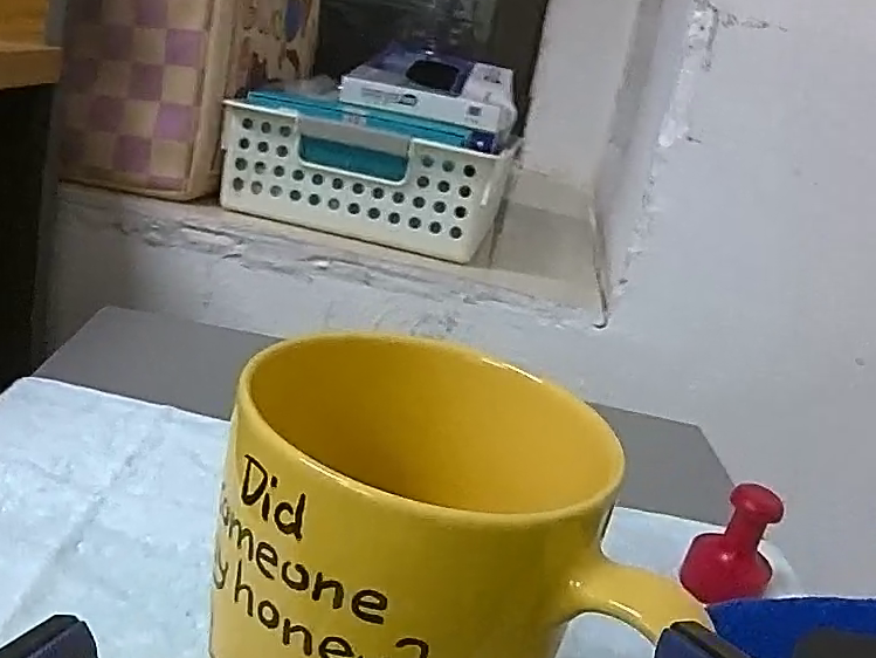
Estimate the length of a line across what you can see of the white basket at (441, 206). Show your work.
Physical span ≈ 20.2 cm
Opposite edges: (224, 159), (499, 206)
Span in pixels = √((499 - 224)² + (206 - 159)²) = 279 px
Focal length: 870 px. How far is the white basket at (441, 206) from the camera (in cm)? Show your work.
Distance = focal length · physical span / span in pixels = 870 · 20.2 / 279 = 63.0 cm
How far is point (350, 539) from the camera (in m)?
0.151
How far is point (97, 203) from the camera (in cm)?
61.6
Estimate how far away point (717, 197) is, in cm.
52.1
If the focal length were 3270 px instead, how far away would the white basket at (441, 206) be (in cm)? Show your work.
Distance = focal length · physical span / span in pixels = 3270 · 20.2 / 279 = 236.8 cm
